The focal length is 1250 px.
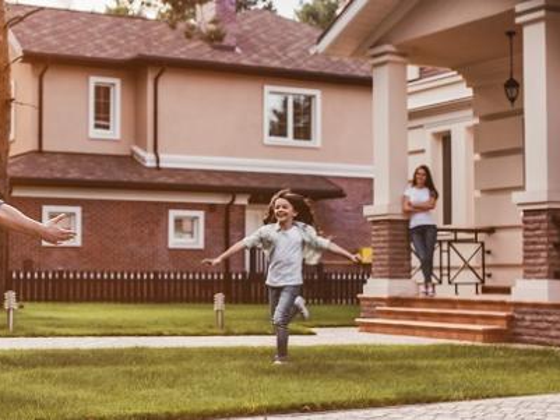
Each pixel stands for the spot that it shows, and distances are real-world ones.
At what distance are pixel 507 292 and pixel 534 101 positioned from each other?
462cm

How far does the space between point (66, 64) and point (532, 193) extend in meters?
20.3

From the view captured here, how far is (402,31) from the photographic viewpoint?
17.6 metres

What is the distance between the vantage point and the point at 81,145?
33.0 meters

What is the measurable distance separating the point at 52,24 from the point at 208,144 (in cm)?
552

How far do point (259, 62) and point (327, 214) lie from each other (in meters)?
4.74

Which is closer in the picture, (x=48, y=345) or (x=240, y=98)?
(x=48, y=345)

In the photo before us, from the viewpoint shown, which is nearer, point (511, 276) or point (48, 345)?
point (48, 345)

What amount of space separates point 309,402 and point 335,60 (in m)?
28.8

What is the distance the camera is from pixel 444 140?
72.5 feet

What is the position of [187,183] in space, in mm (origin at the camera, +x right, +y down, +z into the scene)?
(-2373, -683, 32112)

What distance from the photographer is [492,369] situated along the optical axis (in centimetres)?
1145

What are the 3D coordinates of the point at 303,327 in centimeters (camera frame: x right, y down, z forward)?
(35, 171, 1825)

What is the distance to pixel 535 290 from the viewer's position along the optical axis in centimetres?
1496

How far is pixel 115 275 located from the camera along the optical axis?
2789cm

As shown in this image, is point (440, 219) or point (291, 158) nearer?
point (440, 219)

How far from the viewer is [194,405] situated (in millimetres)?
8294

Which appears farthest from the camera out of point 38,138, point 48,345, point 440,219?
point 38,138

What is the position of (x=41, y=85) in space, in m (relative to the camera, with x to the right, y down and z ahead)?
(-6.24, -3.25, 32.53)

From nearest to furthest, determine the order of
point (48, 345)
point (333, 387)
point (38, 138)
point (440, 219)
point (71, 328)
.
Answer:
point (333, 387), point (48, 345), point (71, 328), point (440, 219), point (38, 138)

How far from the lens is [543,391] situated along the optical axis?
31.7 feet

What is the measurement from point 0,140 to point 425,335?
10.5 m

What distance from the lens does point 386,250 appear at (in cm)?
1765
